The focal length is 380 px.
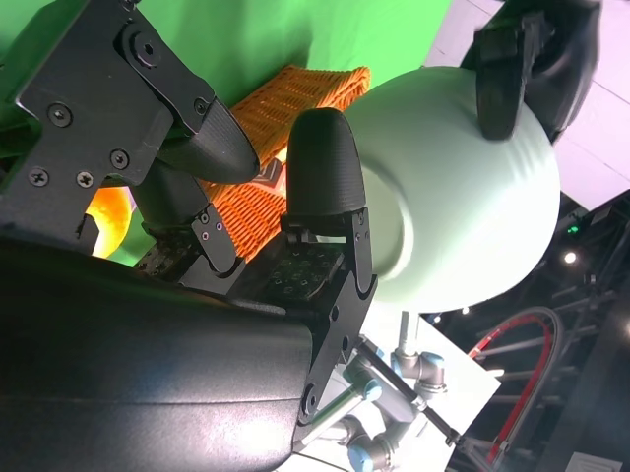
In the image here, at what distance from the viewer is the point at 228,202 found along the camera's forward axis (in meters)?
0.479

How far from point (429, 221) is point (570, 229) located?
586.9 centimetres

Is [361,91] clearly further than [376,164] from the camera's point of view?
Yes

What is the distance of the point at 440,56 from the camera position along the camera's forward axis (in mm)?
2502

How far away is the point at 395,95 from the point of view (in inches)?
11.00

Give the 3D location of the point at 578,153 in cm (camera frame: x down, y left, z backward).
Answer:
(-49.7, -157.5, -230.8)

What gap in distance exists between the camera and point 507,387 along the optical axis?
4739 millimetres

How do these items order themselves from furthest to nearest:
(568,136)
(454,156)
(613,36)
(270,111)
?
1. (568,136)
2. (613,36)
3. (270,111)
4. (454,156)

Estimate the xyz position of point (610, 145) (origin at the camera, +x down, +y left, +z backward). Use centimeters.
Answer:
(-51.7, -166.3, -216.3)

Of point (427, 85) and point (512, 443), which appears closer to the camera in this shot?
point (427, 85)

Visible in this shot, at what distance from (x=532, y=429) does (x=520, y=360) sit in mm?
1294

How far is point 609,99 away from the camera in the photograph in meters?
2.029

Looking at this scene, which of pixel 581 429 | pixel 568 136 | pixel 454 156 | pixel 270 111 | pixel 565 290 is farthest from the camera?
pixel 565 290

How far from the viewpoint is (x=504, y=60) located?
0.765ft

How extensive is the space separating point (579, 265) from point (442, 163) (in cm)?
572.6

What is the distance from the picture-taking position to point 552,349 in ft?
14.072

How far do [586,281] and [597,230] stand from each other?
0.783m

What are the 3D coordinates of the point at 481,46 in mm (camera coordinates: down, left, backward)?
(-119, -102, -239)

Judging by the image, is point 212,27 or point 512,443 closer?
point 212,27

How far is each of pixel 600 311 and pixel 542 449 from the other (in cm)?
166.4

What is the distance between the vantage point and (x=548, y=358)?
13.844 feet

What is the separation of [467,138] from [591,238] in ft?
19.194

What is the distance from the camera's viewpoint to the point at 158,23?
28.3 centimetres
